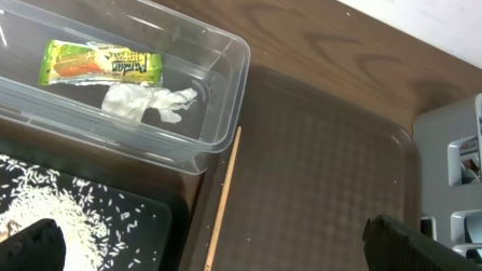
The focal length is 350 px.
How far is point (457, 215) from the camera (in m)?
0.43
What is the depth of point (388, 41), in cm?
59.8
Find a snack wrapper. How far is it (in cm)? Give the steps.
Pixel: (95, 63)
Edge pixels: (42, 62), (162, 63)
Span in pixels = √((162 - 42)² + (63 - 62)²) = 120 px
True span ≈ 13.4 cm
Depth = focal length · true span / span in pixels = 350 · 13.4 / 120 = 39.1 cm
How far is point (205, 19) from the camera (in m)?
0.50
